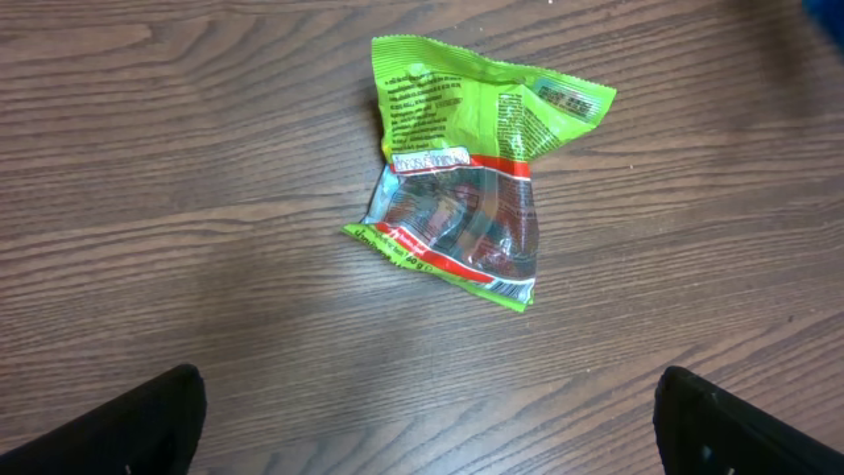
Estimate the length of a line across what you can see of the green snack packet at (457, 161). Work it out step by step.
True size ~ 12.9 cm
Opposite edges: (416, 269), (496, 61)
Apparent size = sqrt((496 - 416)**2 + (269 - 61)**2) = 223 px
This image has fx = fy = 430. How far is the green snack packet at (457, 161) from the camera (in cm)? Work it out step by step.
Distance from the camera = focal length * true size / apparent size = 430 * 12.9 / 223 = 24.9 cm
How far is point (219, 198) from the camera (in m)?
0.274
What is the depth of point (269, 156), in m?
0.280
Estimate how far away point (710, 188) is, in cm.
33.9
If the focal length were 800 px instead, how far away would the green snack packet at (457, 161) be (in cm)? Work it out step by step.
Distance from the camera = focal length * true size / apparent size = 800 * 12.9 / 223 = 46.3 cm
